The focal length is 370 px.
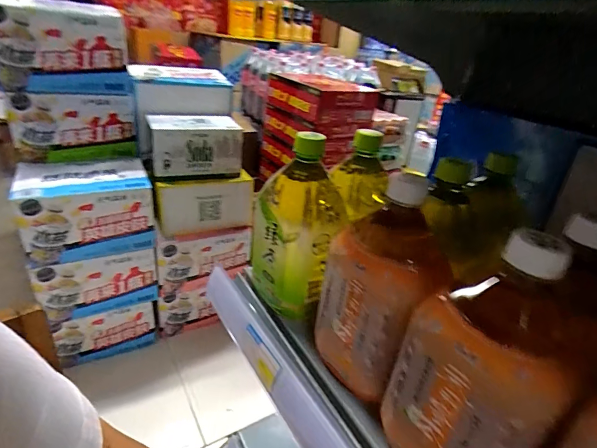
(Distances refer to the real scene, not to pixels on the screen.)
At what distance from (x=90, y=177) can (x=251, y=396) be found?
88.2cm

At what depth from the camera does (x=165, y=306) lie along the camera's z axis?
1.418 metres

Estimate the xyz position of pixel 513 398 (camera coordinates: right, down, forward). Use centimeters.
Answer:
(11.8, 9.6, 20.3)

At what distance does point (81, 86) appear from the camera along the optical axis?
111.5cm

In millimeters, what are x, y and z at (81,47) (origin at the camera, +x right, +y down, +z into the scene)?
(-629, -511, 1070)

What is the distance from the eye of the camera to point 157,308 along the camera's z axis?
4.598 feet

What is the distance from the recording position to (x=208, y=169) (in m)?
1.285

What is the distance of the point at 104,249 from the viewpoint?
45.80 inches

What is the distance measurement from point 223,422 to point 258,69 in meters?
1.525

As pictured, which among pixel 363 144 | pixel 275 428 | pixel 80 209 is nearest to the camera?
pixel 363 144

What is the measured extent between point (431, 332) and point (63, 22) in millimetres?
1223

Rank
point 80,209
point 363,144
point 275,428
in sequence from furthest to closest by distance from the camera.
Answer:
point 80,209 → point 275,428 → point 363,144

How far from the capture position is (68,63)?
107.4cm

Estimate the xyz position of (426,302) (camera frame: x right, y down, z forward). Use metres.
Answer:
(0.089, 0.054, 0.257)

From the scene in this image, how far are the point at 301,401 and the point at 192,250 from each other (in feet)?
3.539

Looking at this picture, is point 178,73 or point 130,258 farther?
point 178,73

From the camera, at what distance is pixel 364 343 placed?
31.0cm

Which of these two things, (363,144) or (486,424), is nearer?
(486,424)

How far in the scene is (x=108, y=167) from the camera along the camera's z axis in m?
1.245

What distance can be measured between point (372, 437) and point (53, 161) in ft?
4.124

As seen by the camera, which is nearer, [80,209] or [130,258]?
[80,209]

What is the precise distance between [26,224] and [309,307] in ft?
3.175

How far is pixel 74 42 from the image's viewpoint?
3.443 ft
